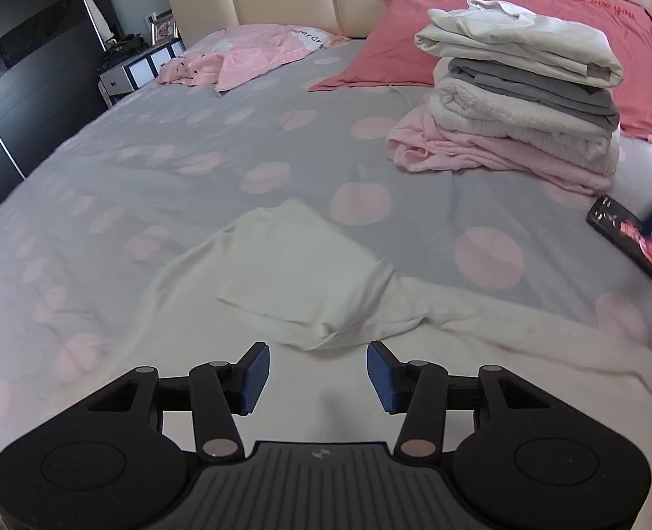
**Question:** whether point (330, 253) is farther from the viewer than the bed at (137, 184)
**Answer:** no

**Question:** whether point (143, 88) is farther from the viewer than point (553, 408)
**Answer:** yes

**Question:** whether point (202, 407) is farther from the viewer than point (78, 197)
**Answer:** no

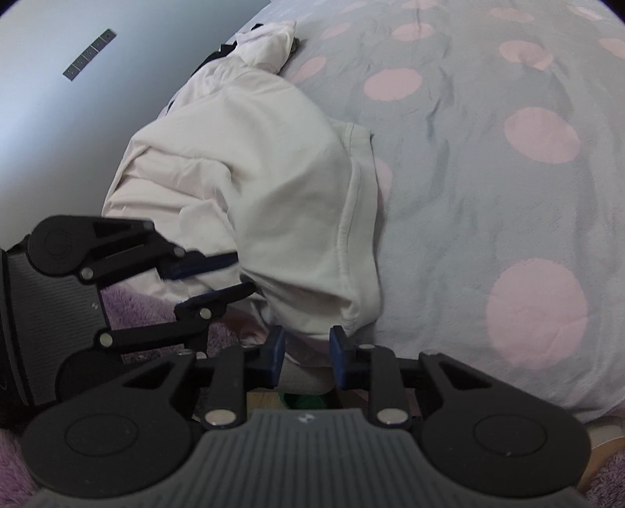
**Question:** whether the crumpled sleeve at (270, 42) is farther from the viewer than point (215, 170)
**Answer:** yes

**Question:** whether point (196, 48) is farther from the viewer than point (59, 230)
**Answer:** yes

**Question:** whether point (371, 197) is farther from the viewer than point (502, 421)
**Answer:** yes

